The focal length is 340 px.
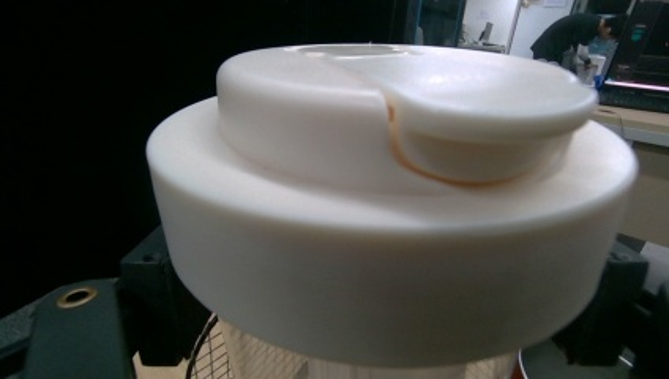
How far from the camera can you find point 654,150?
1.151 metres

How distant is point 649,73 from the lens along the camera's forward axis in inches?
54.28

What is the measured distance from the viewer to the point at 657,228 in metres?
1.221

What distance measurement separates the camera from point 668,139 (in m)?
1.110

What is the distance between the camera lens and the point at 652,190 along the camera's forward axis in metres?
1.190

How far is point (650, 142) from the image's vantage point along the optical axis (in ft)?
3.743

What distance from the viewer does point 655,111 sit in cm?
131.1

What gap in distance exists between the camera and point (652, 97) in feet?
4.541
